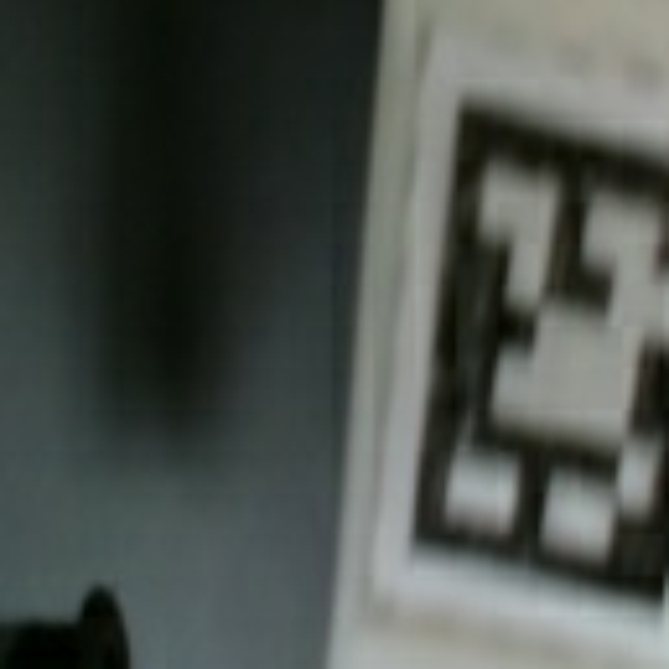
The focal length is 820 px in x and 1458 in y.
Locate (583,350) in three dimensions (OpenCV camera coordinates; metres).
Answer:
(0.018, 0.001, 0.059)

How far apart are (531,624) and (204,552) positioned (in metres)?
0.05

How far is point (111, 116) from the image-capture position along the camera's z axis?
0.292ft

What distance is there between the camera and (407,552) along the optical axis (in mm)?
64

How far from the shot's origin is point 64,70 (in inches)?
3.47

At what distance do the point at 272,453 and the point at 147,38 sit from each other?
0.03 metres

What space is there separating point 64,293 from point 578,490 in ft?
0.19

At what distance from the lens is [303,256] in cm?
9.1

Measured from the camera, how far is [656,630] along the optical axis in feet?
0.21

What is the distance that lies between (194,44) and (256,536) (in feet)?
0.11

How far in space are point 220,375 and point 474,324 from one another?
43 mm

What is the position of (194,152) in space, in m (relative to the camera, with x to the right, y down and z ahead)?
(-0.015, -0.011, 0.089)

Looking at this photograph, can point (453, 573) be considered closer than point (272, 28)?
Yes

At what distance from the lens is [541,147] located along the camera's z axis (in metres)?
0.06

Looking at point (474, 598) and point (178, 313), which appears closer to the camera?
point (474, 598)

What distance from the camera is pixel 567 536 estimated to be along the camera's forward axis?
63 mm

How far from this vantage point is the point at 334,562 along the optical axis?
10.0cm

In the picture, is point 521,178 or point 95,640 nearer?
point 521,178

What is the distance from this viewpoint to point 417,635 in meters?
0.07

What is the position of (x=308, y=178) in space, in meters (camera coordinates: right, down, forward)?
(-0.003, -0.009, 0.089)
